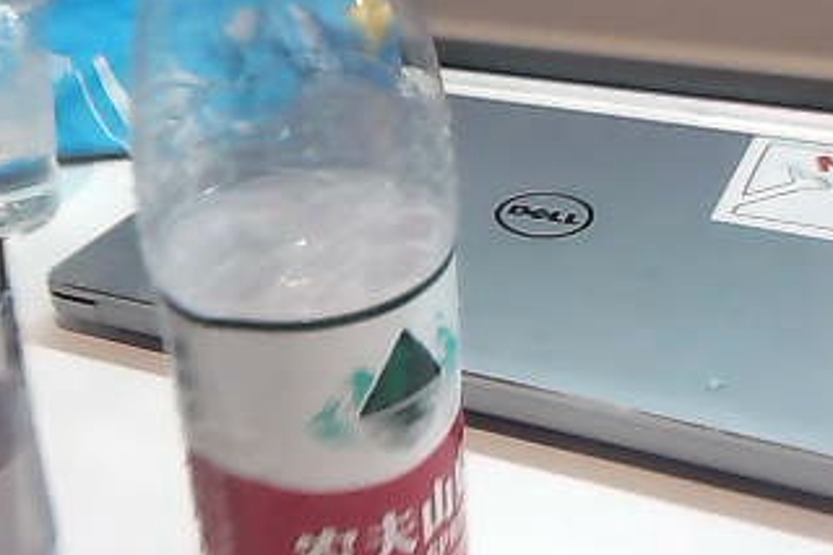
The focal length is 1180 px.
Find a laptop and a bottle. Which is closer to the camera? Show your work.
Laptop: pixel (727, 303), depth ≈ 41.1 cm
Bottle: pixel (295, 147), depth ≈ 20.6 cm
Compare the depths: 20.6 < 41.1
Answer: bottle
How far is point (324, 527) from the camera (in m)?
0.237
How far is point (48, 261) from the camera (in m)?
0.496
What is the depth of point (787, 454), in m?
0.344
